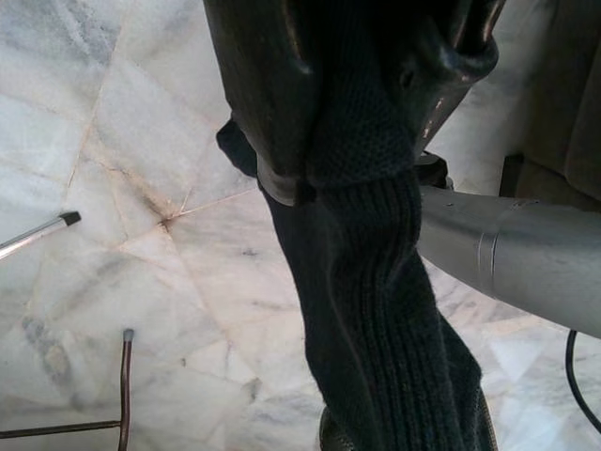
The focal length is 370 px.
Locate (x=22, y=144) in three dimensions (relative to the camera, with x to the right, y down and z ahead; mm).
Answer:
(-568, -176, 754)

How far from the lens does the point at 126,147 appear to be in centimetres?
77.8

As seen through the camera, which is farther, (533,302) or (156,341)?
(156,341)

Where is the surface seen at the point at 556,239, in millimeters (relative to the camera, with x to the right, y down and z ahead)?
(184, 6, 269)

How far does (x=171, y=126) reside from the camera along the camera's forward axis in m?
0.772

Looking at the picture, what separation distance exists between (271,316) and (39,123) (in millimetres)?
695

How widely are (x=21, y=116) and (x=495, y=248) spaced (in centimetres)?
86.2

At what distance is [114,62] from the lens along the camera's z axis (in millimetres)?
706

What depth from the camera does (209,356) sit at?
108.5 cm

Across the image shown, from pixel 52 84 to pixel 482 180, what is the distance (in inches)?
38.09

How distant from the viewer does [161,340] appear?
1032mm

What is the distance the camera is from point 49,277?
2.936 feet

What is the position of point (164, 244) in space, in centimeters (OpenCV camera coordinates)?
(-32.6, 3.3, 89.1)

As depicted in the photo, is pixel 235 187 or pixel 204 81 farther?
pixel 235 187

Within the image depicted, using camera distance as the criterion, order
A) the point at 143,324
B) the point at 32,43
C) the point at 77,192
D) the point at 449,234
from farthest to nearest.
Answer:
1. the point at 143,324
2. the point at 77,192
3. the point at 32,43
4. the point at 449,234

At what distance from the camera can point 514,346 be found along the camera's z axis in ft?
3.991

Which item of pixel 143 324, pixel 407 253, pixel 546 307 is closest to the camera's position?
pixel 407 253

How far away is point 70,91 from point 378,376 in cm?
85.5

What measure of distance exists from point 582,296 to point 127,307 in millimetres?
969

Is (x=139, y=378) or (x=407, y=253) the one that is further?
(x=139, y=378)

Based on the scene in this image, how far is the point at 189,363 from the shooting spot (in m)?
1.087

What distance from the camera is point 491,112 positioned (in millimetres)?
858
